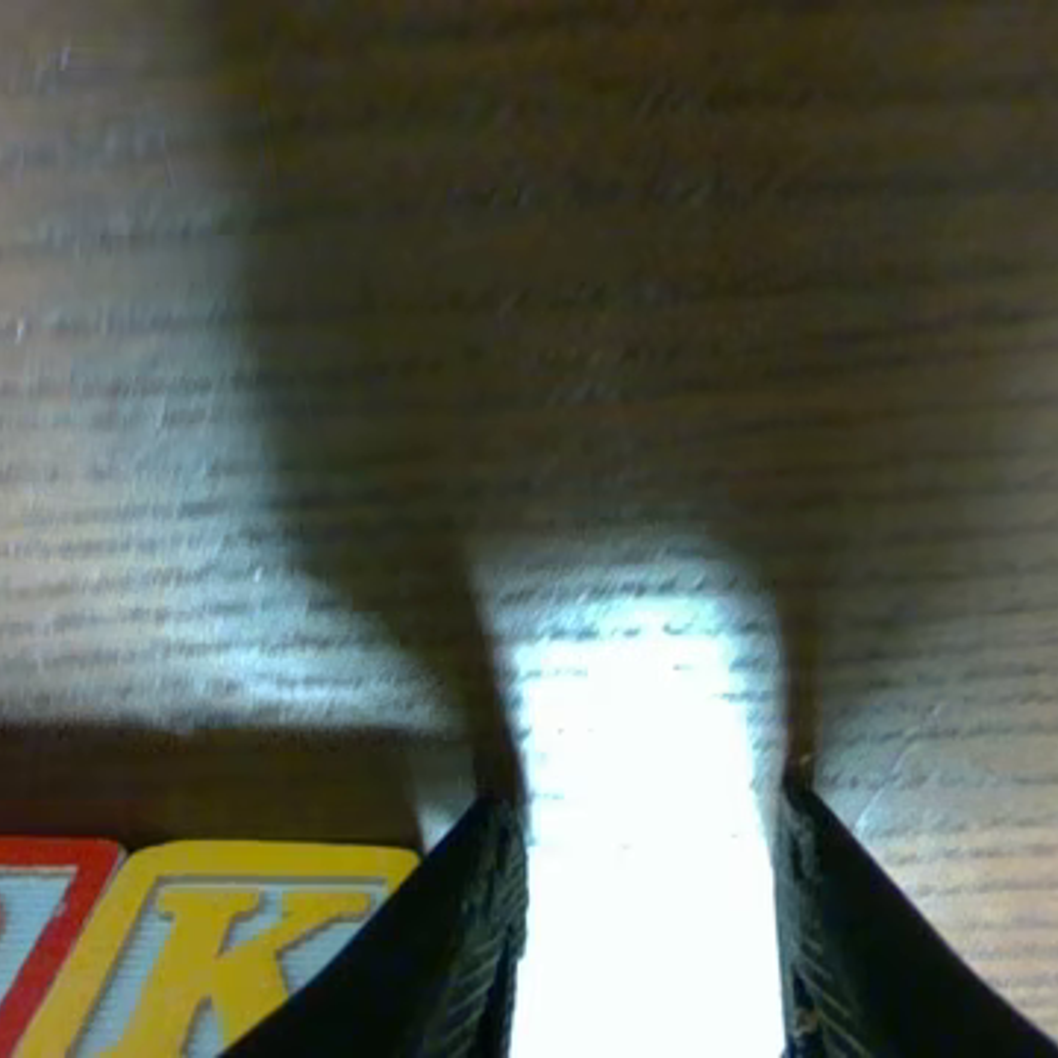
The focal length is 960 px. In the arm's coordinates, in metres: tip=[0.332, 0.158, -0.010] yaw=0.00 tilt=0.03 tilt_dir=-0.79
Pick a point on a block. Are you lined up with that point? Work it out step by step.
Block: pixel (227, 915)
Spot straight below the gripper: (623, 855)
Gap right in the image ≈ -0.037 m
Gap up in the image ≈ 0.003 m
Image right, in the arm's axes = (cos(yaw), sin(yaw)) = (cos(0.00), sin(0.00)) = (1.000, 0.000)
Image up, in the arm's axes = (-sin(yaw), cos(yaw)) = (0.000, 1.000)
Move = gap right · image right + gap up · image up = -0.037 · (1.000, 0.000) + 0.003 · (0.000, 1.000) = (-0.037, 0.003) m
New position = tip + move = (0.332, 0.158) + (-0.037, 0.003) = (0.295, 0.161) m
Distance to move = √((-0.037)² + 0.003²) = 0.037 m
Lined up (within 0.02 m)? 0.037 ≥ 0.02, so no
